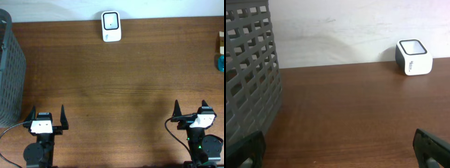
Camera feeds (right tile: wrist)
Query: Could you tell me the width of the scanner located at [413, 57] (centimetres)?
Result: 11.9
